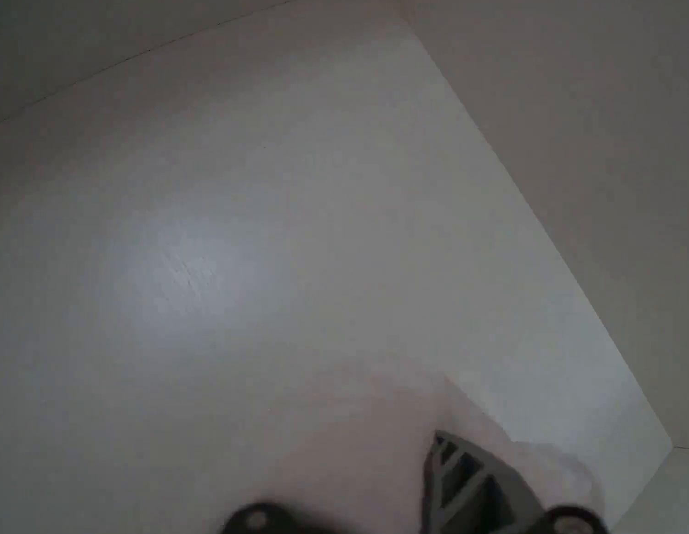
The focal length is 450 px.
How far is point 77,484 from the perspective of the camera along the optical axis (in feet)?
1.502

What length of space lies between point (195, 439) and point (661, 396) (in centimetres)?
69.6

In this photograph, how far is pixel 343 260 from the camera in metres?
0.589

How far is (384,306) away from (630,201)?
1.152 feet

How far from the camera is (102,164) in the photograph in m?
0.546

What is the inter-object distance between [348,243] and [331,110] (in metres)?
0.192

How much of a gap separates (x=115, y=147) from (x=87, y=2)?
0.168 meters

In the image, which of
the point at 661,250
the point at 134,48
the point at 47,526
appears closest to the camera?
the point at 47,526

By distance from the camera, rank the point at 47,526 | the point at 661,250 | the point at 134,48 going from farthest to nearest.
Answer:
the point at 134,48 > the point at 661,250 > the point at 47,526

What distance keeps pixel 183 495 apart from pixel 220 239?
0.967ft

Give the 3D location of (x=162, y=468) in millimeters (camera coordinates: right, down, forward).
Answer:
(-205, 216, 482)

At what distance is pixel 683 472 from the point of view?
58.2cm

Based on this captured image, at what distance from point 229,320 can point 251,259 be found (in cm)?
7.7

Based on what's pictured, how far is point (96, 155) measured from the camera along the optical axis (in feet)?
1.795

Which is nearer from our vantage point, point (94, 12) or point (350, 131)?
point (94, 12)

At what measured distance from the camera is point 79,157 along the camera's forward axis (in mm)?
541

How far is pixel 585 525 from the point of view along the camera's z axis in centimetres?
6.6

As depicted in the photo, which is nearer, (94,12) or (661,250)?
(94,12)

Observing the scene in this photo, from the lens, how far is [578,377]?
2.077ft

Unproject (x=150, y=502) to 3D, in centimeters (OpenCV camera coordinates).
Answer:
(-21.8, 25.1, 47.1)

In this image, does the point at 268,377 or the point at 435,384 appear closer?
the point at 268,377

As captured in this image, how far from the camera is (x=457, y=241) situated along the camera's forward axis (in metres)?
0.638

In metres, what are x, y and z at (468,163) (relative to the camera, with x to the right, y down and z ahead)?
(0.184, -0.162, 0.673)
